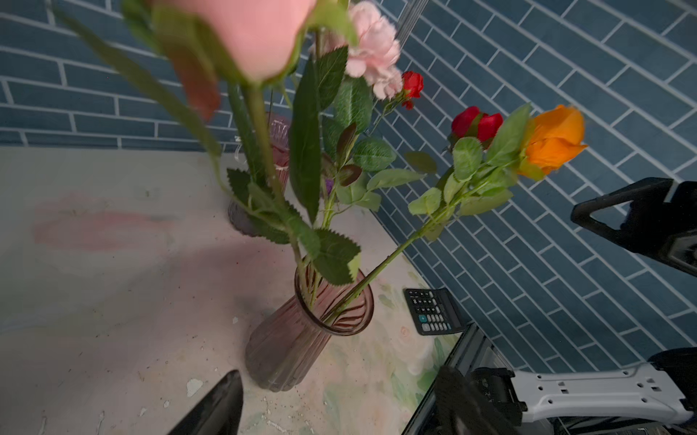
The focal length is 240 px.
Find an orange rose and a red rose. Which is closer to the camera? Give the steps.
Orange rose: at (555, 145), depth ~ 22.8 cm
Red rose: at (412, 79), depth ~ 63.7 cm
Depths: 22.8 < 63.7
Closer to the camera: orange rose
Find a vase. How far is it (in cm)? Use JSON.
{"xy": [289, 340], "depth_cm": 31.4}
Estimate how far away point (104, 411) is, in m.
0.279
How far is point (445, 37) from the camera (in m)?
0.655
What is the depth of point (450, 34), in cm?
64.6
